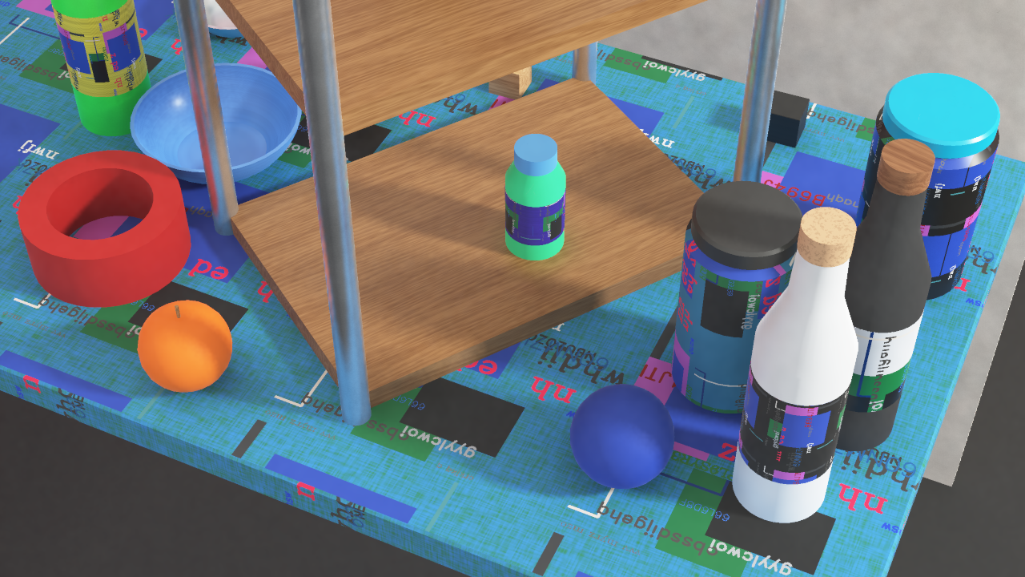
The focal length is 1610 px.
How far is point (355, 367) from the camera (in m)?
1.036
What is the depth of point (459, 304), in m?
1.131
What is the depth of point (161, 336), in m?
1.061
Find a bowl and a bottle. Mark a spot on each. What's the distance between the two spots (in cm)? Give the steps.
Bowl: at (246, 119), depth ≈ 128.8 cm
Bottle: at (799, 378), depth ≈ 92.3 cm
Offset across the image ≈ 42.1 cm
Depth offset = 128.8 − 92.3 = 36.5 cm
Total distance = √(offset across the image² + depth offset²) = √(42.1² + 36.5²) = 55.7 cm
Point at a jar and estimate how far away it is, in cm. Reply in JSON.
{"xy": [729, 287], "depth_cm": 99.2}
